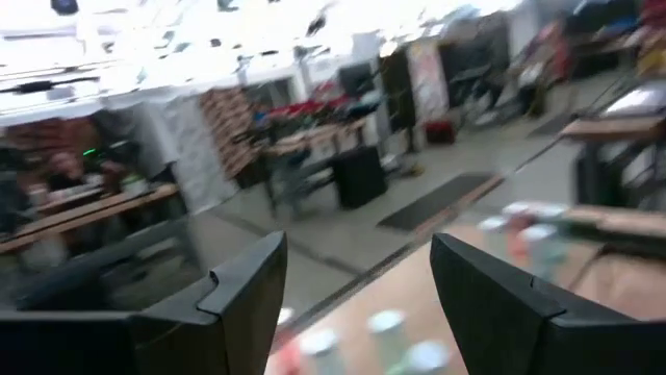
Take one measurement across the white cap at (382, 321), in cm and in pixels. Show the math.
Physical span ≈ 3.0 cm
Edge pixels: (369, 326), (402, 315)
Apparent span = sqrt((402 - 369)^2 + (326 - 315)^2) = 35 px
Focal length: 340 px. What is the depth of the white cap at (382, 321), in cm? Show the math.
Distance from the camera = focal length * physical span / apparent span = 340 * 3.0 / 35 = 29.1 cm
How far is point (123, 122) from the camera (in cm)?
381.1
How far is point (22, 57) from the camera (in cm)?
343.3
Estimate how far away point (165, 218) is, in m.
2.930
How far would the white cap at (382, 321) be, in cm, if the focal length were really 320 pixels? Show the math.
Distance from the camera = focal length * physical span / apparent span = 320 * 3.0 / 35 = 27.4 cm
